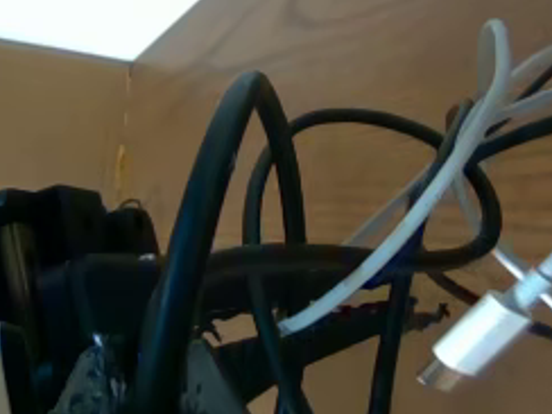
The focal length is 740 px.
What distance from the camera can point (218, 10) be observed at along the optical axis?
83.2 cm

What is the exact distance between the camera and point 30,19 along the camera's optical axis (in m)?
0.975

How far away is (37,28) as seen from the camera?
1.005 metres

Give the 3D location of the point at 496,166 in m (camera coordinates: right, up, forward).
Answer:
(0.119, 0.024, 0.438)

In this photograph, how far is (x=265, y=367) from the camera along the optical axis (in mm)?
186

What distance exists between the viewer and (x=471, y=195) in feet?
1.455

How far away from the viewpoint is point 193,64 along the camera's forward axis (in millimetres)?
881

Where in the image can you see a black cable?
(188, 218)

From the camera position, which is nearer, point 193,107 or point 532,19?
point 532,19

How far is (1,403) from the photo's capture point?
4.83 inches

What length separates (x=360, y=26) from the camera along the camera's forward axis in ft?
1.864

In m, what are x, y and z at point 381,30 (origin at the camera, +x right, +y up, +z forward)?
(0.073, 0.128, 0.544)

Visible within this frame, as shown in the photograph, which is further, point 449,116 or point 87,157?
point 87,157

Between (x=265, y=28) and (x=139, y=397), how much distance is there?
2.184ft

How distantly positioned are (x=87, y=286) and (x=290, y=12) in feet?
1.750

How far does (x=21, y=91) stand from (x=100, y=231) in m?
0.916

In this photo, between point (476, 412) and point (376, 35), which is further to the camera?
point (376, 35)

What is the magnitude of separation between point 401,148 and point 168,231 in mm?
446
